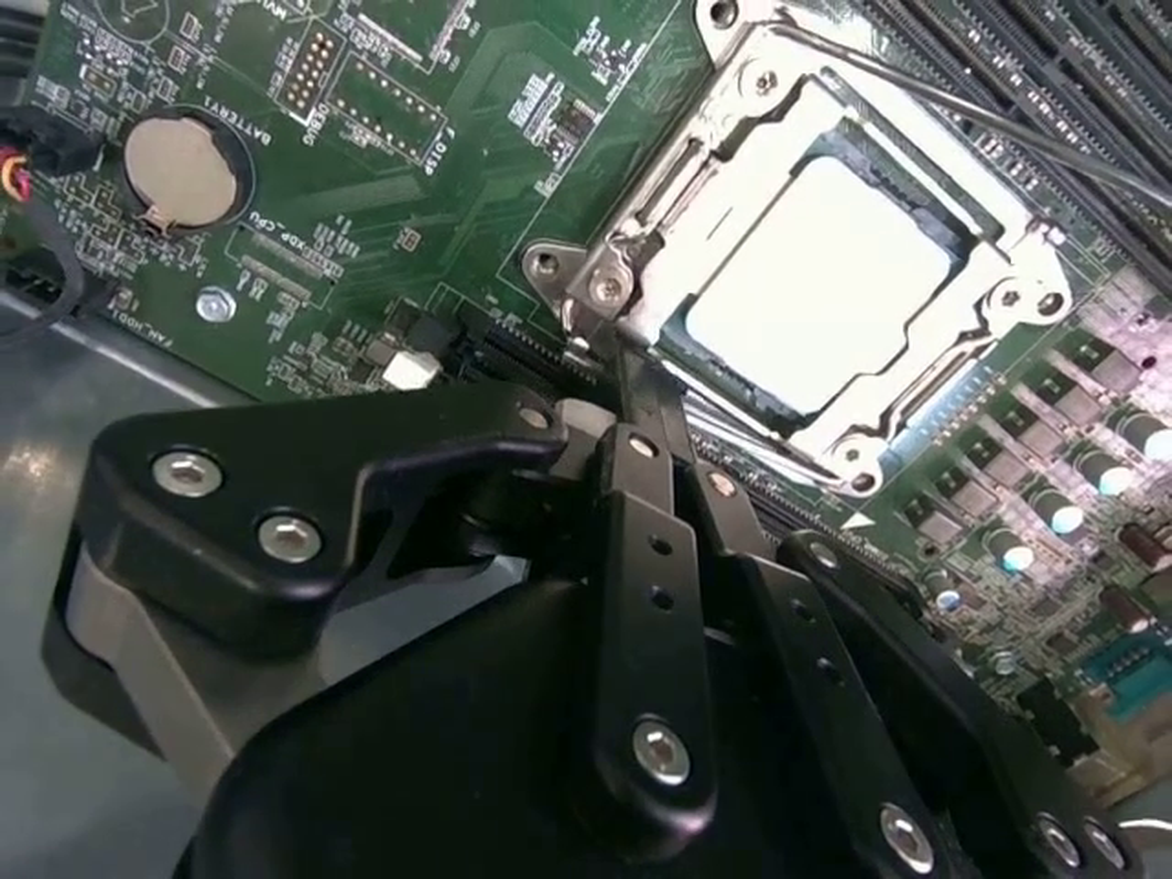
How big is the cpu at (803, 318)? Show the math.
Physical size ~ 4.4 cm
Endpoints: (752, 381), (895, 205)
Size in the image = sqrt((895 - 752)**2 + (381 - 205)**2) = 227 px
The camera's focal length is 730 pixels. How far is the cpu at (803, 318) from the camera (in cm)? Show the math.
Distance from the camera = focal length * physical size / size in the image = 730 * 4.4 / 227 = 14.1 cm
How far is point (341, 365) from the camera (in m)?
0.161
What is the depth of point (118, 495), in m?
0.068
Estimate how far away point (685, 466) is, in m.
0.131
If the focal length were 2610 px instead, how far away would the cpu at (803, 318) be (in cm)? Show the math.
Distance from the camera = focal length * physical size / size in the image = 2610 * 4.4 / 227 = 50.6 cm
